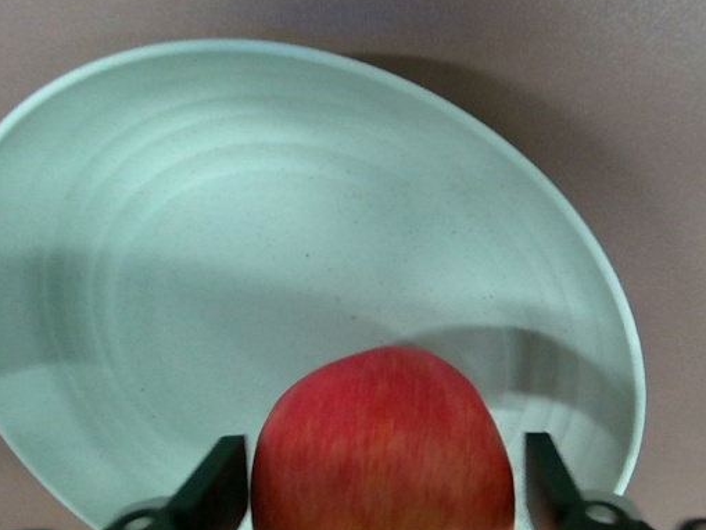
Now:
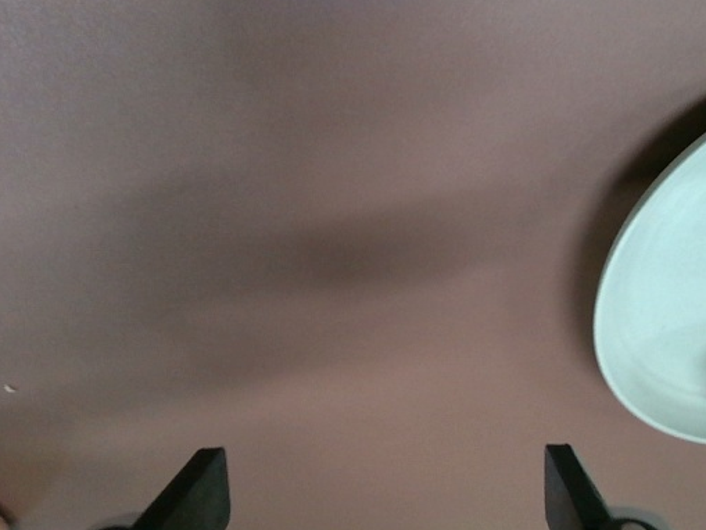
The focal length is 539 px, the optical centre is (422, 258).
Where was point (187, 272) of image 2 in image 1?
out of view
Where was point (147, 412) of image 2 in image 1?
out of view
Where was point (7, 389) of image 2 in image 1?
out of view
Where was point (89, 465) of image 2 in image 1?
out of view
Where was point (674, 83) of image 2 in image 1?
[99, 25]
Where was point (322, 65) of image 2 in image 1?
out of view
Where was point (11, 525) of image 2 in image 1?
out of view
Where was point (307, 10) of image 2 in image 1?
out of view
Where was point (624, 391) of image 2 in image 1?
[37, 460]
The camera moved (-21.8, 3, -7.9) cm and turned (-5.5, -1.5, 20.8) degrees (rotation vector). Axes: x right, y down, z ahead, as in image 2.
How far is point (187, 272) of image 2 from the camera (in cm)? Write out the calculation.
In image 1: out of view, so can't triangulate
Depth by eye ≈ 27.7 cm
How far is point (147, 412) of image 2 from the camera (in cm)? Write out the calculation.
In image 1: out of view, so can't triangulate
Depth by eye ≈ 33.3 cm
